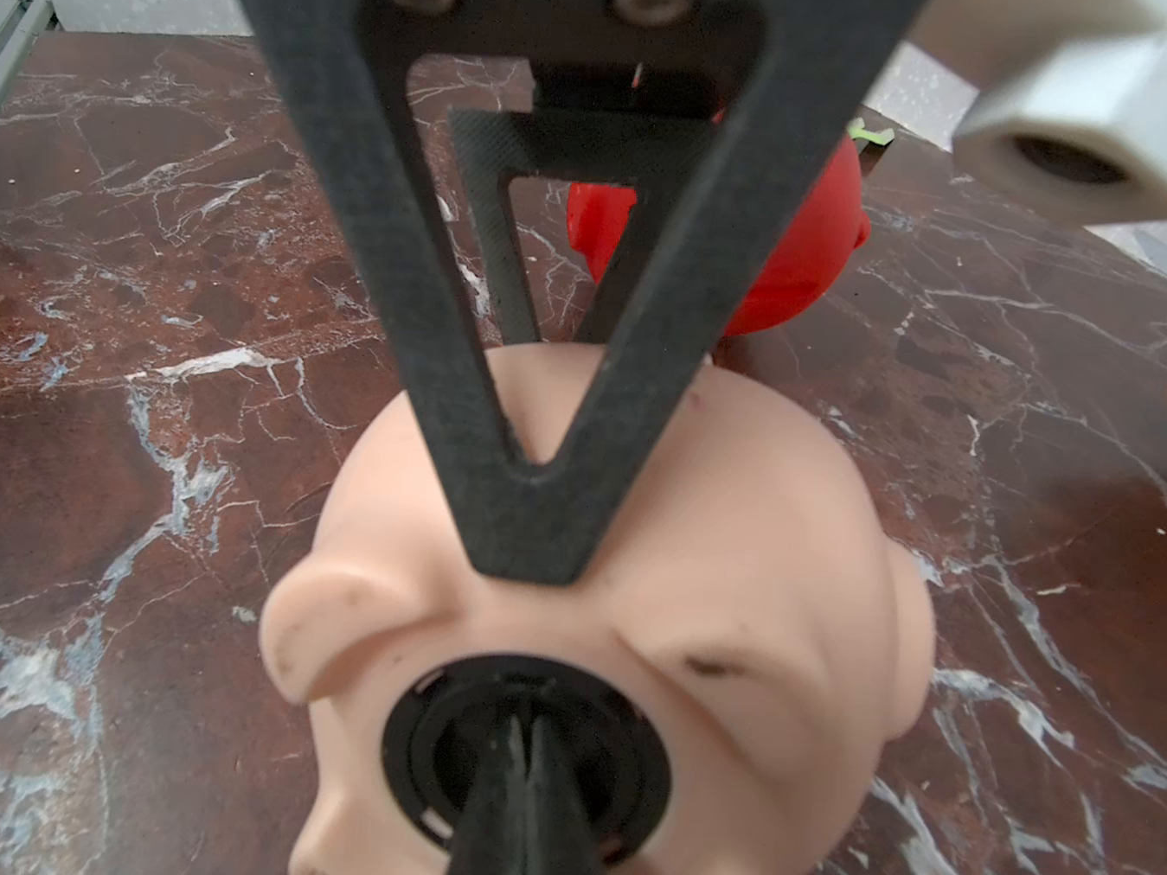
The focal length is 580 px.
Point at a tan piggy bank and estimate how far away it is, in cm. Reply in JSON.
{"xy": [736, 636], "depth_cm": 6.9}
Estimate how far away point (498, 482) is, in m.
0.072
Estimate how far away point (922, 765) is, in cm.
16.3
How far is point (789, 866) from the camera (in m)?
0.092
